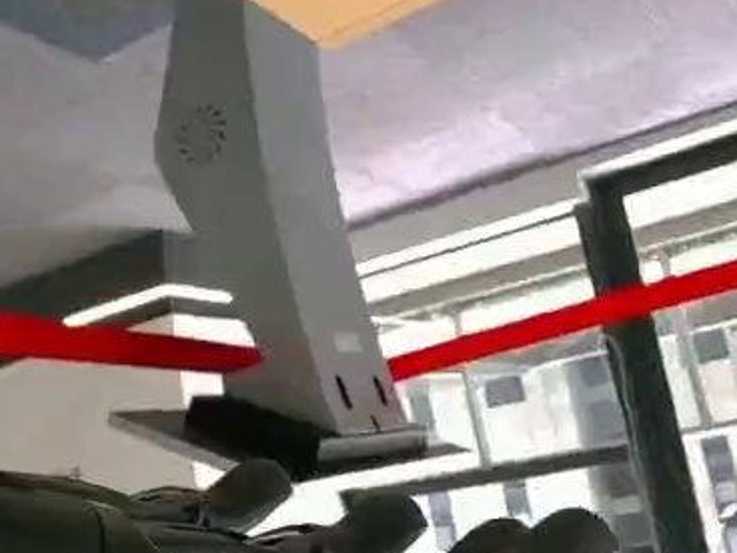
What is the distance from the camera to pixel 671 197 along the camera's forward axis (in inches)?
111.38

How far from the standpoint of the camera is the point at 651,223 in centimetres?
283.2

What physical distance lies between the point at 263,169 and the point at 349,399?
0.334 metres

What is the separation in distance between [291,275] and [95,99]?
1031mm

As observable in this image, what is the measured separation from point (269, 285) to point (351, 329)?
14.5 cm

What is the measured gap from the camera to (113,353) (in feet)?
3.464

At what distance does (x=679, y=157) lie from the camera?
9.306 feet

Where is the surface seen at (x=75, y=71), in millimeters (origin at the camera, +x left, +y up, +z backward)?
(616, 430, -1830)

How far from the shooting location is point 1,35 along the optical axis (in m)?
1.663

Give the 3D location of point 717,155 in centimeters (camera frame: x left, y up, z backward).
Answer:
(-113.0, 39.2, -280.5)

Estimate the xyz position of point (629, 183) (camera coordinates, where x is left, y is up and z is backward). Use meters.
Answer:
(-0.862, 0.307, -2.868)

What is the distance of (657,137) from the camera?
9.293ft

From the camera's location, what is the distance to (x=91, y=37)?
1730 millimetres

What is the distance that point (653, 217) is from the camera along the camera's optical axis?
2.835 metres

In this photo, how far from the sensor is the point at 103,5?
1647 millimetres
